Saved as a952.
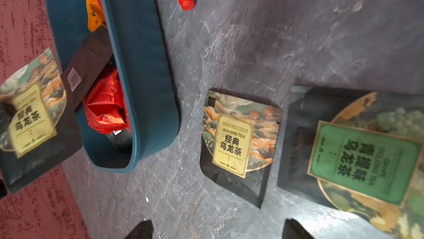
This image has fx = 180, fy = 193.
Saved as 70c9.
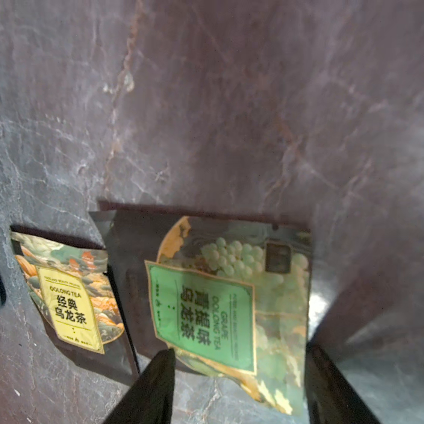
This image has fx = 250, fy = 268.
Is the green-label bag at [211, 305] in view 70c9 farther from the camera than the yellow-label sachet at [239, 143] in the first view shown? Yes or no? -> no
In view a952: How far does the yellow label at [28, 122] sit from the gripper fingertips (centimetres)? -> about 17.1 centimeters
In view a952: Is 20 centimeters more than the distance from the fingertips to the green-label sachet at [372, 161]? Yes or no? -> yes
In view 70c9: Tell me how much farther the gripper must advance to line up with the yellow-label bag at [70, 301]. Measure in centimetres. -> about 4.5 centimeters
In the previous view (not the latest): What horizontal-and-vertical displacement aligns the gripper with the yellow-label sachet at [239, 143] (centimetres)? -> 2.1 centimeters right, 0.1 centimeters up
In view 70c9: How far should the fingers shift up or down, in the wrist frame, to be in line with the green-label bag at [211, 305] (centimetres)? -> 1.5 centimeters up
